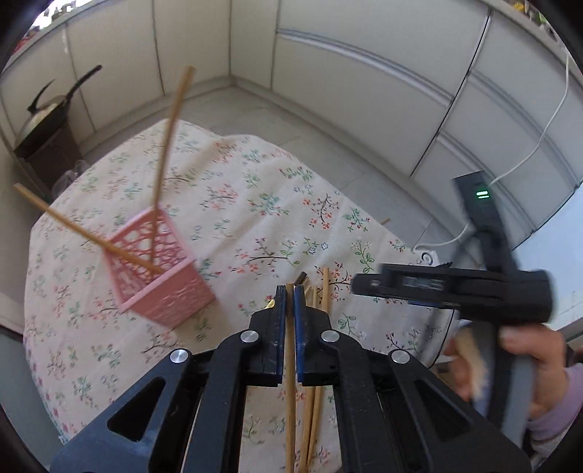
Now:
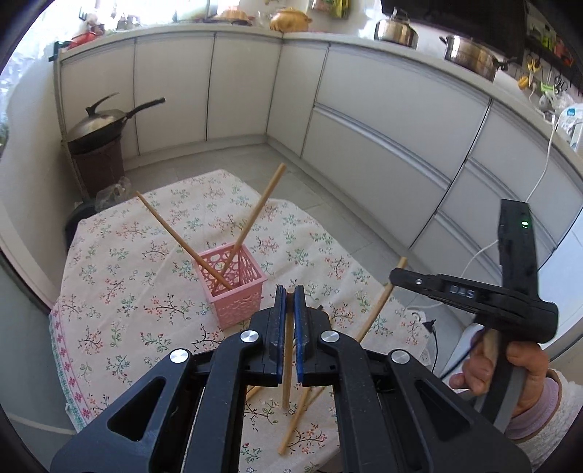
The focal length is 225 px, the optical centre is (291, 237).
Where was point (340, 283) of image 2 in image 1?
[329, 234]
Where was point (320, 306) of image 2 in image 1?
[302, 274]
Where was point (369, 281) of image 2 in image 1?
[369, 225]
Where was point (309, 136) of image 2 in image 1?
[277, 65]
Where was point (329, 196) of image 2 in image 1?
[309, 127]
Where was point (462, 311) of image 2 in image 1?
[476, 248]
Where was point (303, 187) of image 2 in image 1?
[278, 122]
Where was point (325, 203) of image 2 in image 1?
[305, 135]
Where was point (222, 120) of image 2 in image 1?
[177, 71]
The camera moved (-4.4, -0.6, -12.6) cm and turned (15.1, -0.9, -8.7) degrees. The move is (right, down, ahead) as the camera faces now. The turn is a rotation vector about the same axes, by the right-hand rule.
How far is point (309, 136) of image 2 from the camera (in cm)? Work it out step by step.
Match in image 1: (277, 65)
Lens distortion: too large to triangulate
Depth ≈ 106.1 cm
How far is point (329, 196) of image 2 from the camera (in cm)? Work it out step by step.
Match in image 1: (309, 127)
Lens distortion: too large to triangulate
Depth ≈ 111.9 cm
